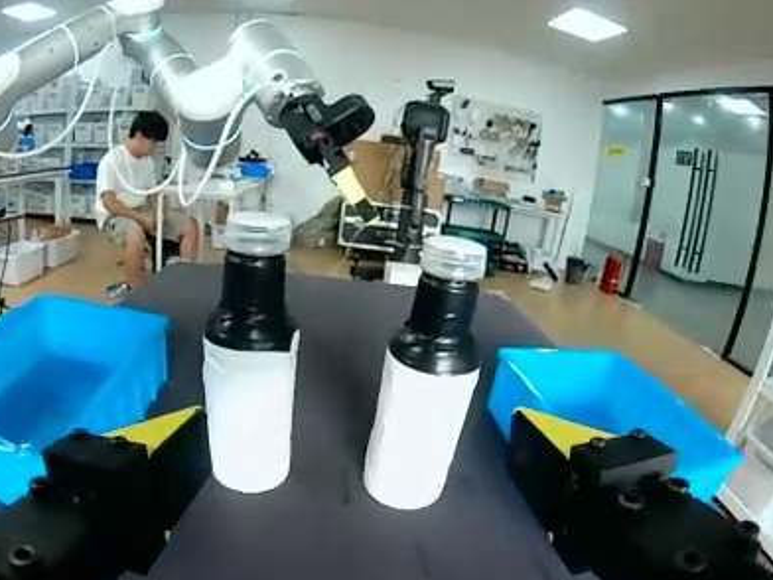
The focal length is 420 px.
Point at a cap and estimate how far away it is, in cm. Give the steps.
Pixel: (450, 257)
Edge pixels: (423, 254), (485, 263)
Span in the image = √((485 - 423)² + (263 - 254)²) = 63 px
True span ≈ 3.8 cm
Distance from the camera = focal length × true span / span in the image = 420 × 3.8 / 63 = 25.3 cm
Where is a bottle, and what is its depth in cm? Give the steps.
Pixel: (432, 352)
Edge pixels: (386, 365), (477, 383)
Span in the image = √((477 - 386)² + (383 - 365)²) = 93 px
True span ≈ 5.9 cm
Distance from the camera = focal length × true span / span in the image = 420 × 5.9 / 93 = 26.6 cm
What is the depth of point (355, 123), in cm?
53.6
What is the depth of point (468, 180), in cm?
451.0
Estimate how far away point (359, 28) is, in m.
4.001
